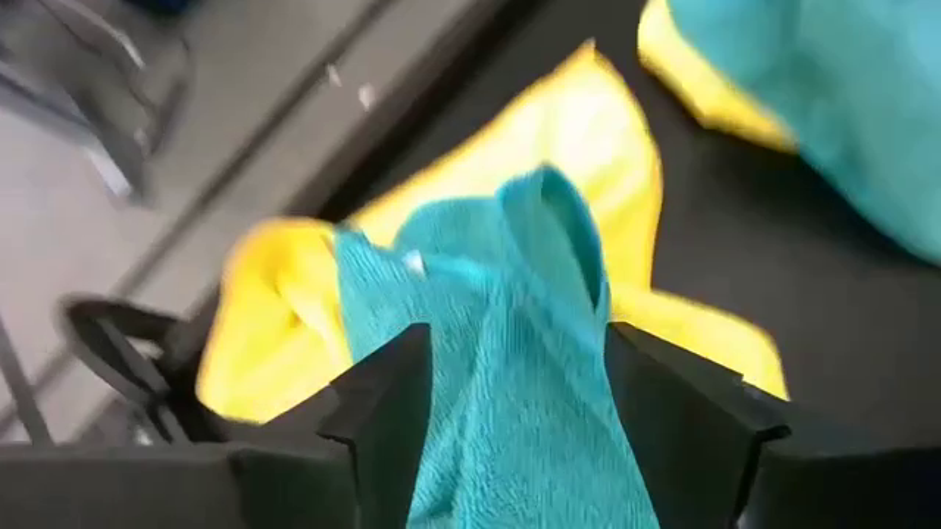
**What is the projected distance from the fingertips to the yellow towel seen at (588, 163) along the approach direction (cm)? Format: JSON**
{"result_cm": 15.1}

**does the tool need to go right to center on the yellow towel seen at (588, 163)
Format: JSON**
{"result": true}

**Looking at this wrist-camera photo, should the end effector go up or down to be pointed right at the yellow towel seen at (588, 163)? Format: JSON**
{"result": "up"}

